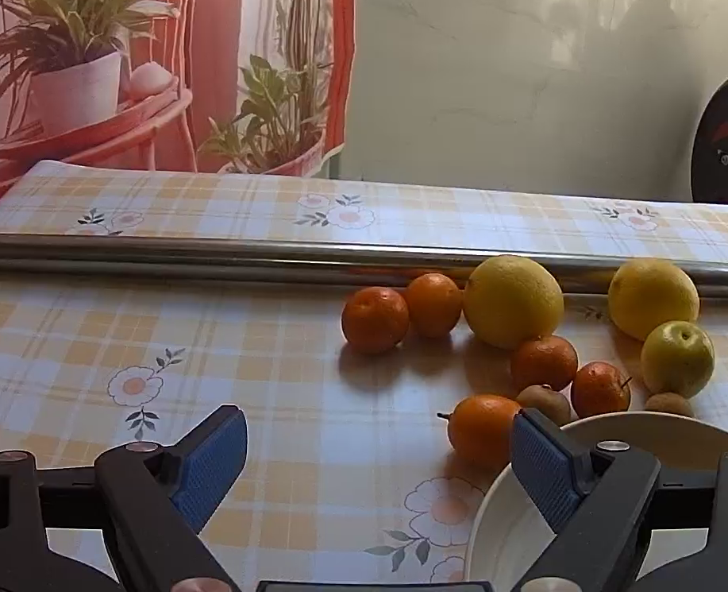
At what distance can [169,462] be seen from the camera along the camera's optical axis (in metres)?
0.10

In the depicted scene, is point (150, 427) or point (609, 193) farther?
point (609, 193)

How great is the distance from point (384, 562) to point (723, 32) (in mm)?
1676

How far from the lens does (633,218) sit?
516 mm

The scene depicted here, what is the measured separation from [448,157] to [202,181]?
3.543ft

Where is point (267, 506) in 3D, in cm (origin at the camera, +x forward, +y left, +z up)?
(25.5, 4.4, -9.5)

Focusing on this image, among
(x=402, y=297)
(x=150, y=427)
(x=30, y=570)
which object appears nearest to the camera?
(x=30, y=570)

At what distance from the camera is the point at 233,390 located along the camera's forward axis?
31.3cm

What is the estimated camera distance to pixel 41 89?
590 millimetres

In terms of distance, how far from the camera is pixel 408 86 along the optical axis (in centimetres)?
138.2

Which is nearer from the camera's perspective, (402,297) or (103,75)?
(402,297)

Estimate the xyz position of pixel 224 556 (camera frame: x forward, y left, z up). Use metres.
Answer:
(0.232, 0.060, -0.111)

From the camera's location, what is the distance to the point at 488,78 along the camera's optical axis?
1384 mm

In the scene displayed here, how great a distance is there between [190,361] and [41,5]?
498mm

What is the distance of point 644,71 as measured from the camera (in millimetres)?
1379

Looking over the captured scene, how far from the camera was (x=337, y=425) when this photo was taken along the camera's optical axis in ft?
0.98

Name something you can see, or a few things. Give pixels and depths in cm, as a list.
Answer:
- checked-cloth bench (70, 377): 30.7 cm
- round cream plate (487, 528): 22.6 cm

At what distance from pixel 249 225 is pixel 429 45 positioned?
1.06 metres
